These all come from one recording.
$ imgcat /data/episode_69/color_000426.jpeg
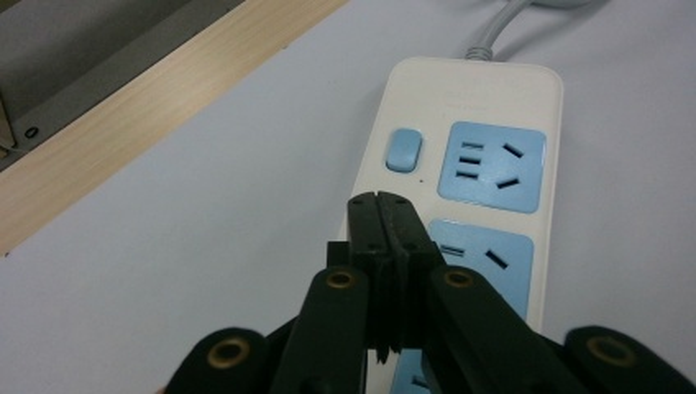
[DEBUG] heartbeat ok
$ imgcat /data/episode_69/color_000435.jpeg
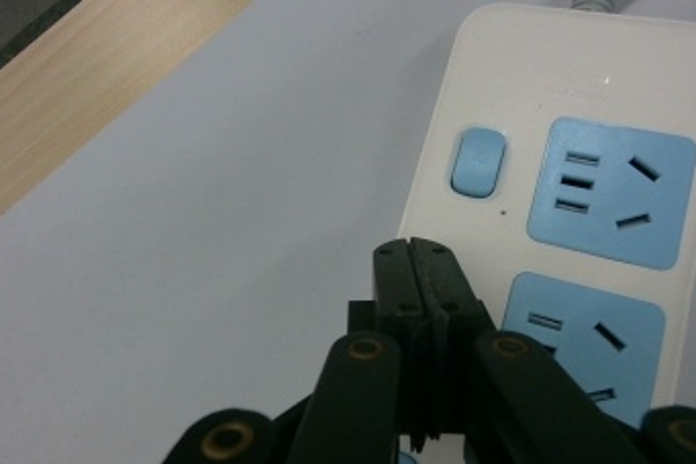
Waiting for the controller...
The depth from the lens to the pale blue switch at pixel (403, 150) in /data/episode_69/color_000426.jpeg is 14 cm.
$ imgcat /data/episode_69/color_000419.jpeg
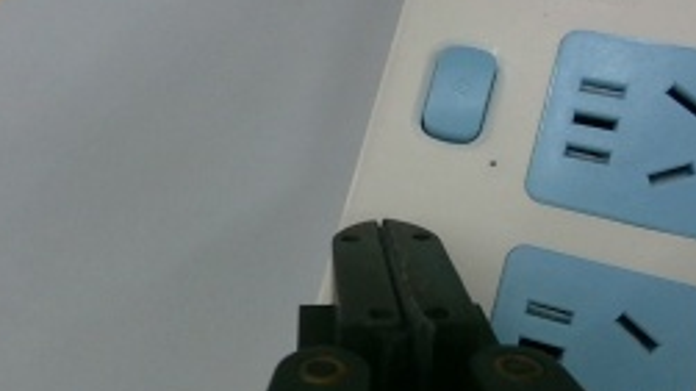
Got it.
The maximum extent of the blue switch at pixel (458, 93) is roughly 2 cm.
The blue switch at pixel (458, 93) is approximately 1 cm in width.
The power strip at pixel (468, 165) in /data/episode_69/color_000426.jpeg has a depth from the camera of 13 cm.
